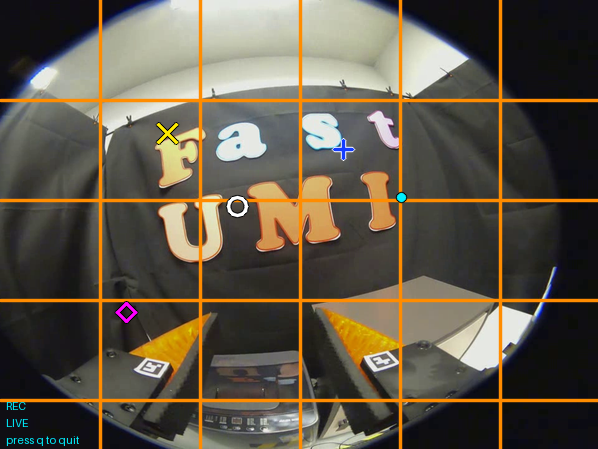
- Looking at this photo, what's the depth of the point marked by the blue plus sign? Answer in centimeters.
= 49.3
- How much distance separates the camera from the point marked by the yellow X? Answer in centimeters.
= 44.7
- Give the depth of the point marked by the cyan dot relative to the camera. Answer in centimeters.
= 51.7
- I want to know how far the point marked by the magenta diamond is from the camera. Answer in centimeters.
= 39.2
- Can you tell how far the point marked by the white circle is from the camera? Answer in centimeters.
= 46.5
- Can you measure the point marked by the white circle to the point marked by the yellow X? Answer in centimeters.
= 36.0
